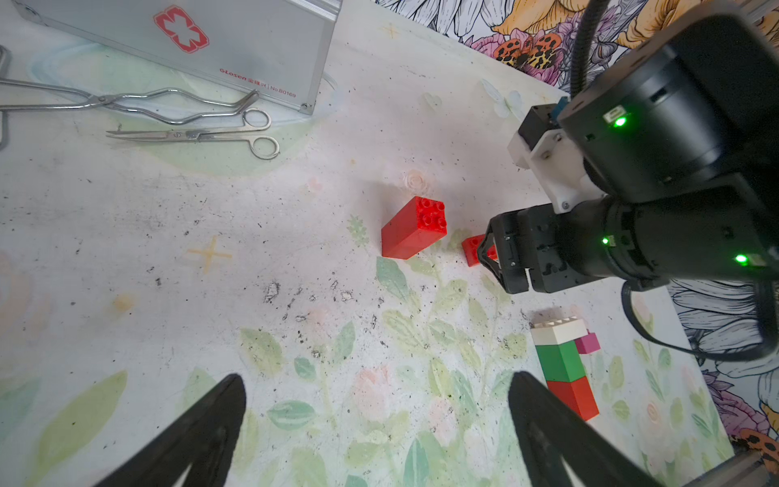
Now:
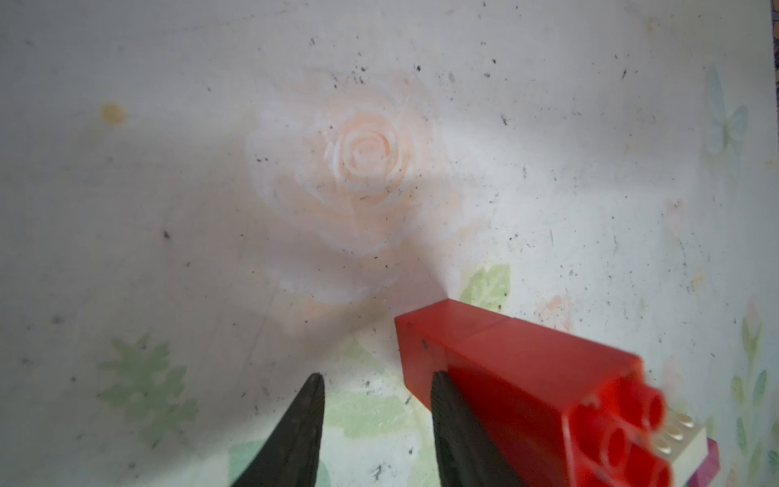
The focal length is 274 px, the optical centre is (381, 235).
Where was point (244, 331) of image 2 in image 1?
[382, 224]
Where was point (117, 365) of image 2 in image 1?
[352, 222]
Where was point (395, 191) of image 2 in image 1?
[426, 195]
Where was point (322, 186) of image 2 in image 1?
[403, 189]
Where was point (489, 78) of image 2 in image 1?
[457, 166]
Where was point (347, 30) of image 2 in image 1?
[409, 148]
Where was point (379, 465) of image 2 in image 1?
[424, 286]
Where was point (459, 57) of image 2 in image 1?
[445, 158]
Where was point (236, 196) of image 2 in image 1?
[380, 187]
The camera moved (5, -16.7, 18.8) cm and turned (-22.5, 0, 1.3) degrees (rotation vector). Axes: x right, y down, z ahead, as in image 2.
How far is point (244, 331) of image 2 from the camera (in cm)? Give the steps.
Match in image 1: (382, 224)
Lens distortion: small
With the camera's turn undone = (382, 224) rotated by (22.5, 0, -1.3) degrees = (381, 108)
Shift in y = 108 - 331 = -223 px
Pixels from centre = 108 - 235 = -127 px
Depth = (focal length * move down - pixels from centre * move ahead) / shift = (274 * (-16.7) - (-127) * 18.8) / (-223) = (-4575.8 - (-2387.6)) / (-223) = -2188.2 / (-223) = 9.8 cm
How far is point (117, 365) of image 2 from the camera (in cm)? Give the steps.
Match in image 1: (352, 222)
Lens distortion: small
With the camera's turn undone = (352, 222) rotated by (22.5, 0, -1.3) degrees = (347, 107)
Shift in y = 107 - 365 = -258 px
Pixels from centre = 107 - 235 = -128 px
Depth = (focal length * move down - pixels from centre * move ahead) / shift = (274 * (-16.7) - (-128) * 18.8) / (-258) = (-4575.8 - (-2406.4)) / (-258) = -2169.4 / (-258) = 8.4 cm
